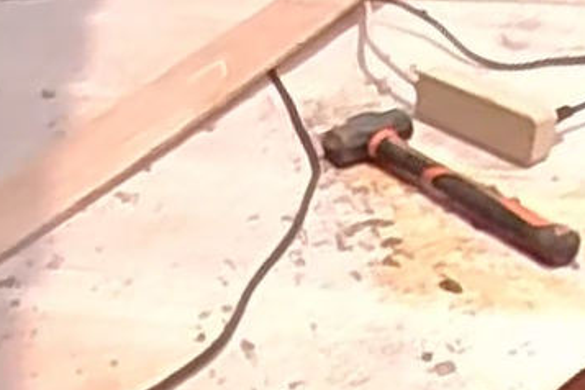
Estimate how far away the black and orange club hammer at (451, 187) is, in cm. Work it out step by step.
Edges: (324, 132), (579, 252)
Real size parallel to the image plane: about 28.0 cm
Size in the image = sqrt((579 - 324)^2 + (252 - 132)^2) = 282 px
Focal length: about 1220 px
Depth = focal length * real size / size in the image = 1220 * 28.0 / 282 = 121.1 cm
